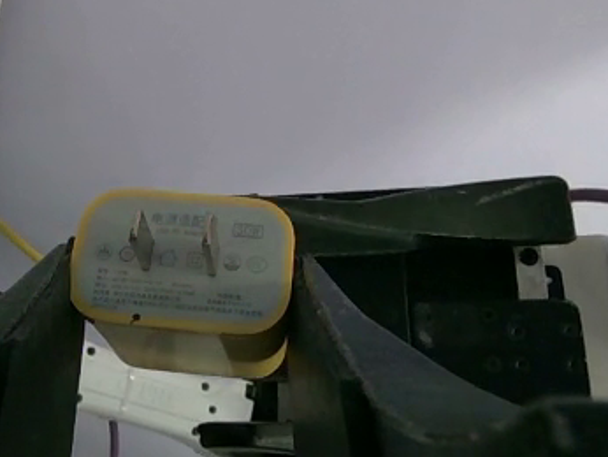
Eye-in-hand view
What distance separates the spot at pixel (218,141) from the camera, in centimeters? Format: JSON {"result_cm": 78.6}
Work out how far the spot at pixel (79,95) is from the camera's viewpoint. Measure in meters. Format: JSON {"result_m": 0.767}
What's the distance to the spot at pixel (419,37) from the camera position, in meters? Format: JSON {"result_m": 0.796}
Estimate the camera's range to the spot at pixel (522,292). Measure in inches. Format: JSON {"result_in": 9.0}
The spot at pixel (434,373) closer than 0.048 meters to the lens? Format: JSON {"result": false}
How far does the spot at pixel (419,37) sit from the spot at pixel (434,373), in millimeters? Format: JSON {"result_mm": 756}
